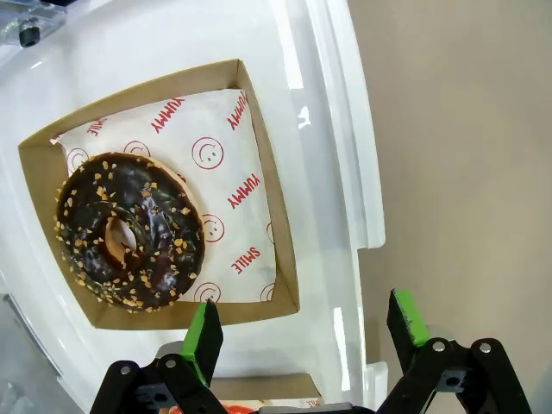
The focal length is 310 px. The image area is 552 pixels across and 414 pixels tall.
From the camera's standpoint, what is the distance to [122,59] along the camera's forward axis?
14.2 cm

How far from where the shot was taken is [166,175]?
0.15 m

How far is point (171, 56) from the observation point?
14.5 centimetres

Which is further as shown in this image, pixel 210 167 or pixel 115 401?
pixel 210 167

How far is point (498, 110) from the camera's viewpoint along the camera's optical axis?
15.6cm

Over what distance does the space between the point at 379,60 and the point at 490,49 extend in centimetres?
8.0

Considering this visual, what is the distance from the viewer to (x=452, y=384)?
8.4 centimetres

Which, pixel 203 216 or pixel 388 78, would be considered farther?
pixel 203 216

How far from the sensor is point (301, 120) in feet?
0.51

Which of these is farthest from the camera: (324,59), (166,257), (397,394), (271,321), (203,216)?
(271,321)

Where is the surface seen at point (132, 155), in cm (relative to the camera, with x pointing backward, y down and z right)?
(-14.8, -2.9, -7.3)

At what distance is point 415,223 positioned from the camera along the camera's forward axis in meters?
0.18

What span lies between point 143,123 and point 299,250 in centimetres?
11.6

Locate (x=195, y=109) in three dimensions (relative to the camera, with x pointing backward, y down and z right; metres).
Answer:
(-0.156, -0.054, -0.042)

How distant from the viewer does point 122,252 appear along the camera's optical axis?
163mm

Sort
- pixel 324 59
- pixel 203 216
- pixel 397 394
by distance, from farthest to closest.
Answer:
pixel 203 216
pixel 324 59
pixel 397 394

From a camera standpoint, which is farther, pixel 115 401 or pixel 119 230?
pixel 119 230

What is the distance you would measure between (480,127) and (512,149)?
33 millimetres

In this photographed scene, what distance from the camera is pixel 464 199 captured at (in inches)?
6.99

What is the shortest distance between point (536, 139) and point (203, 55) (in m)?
0.22

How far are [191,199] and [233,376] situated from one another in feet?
0.50

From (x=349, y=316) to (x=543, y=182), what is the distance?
17.8 centimetres

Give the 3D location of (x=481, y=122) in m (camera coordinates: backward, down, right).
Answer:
(-0.160, -0.055, 0.129)
